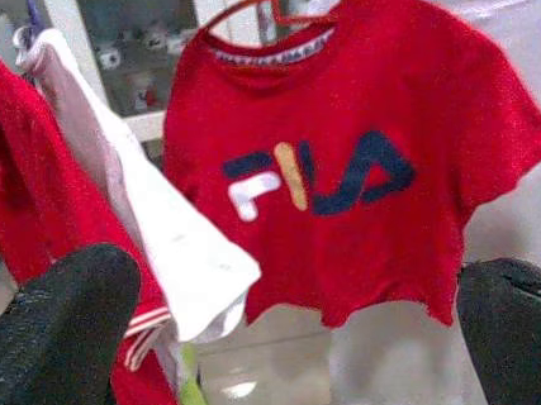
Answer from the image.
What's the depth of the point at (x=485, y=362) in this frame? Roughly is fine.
9 cm.
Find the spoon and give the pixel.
No spoon in view, so I can't say.
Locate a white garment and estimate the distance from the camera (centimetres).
(x=160, y=232), 37 cm
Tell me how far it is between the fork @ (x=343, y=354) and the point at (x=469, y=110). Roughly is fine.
The camera can't see the fork from here.
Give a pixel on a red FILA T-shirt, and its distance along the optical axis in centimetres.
(x=350, y=168), 56 cm
